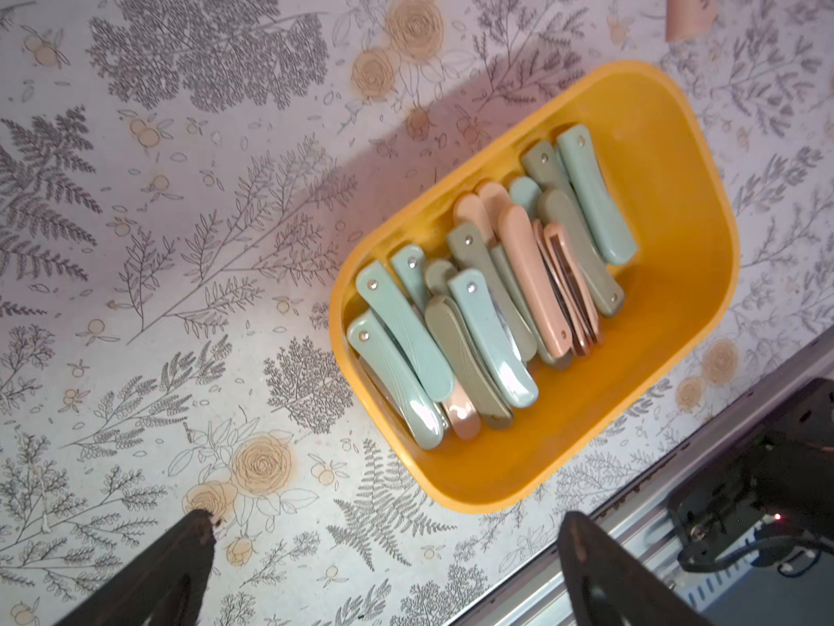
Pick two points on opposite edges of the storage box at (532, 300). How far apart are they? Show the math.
Actual size ≈ 24.6 cm
Edge pixels: (373, 420), (714, 165)
Apparent size = √((714 - 373)² + (420 - 165)²) = 426 px
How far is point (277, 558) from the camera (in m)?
0.24
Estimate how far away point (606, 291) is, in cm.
25.4
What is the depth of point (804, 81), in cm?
30.1
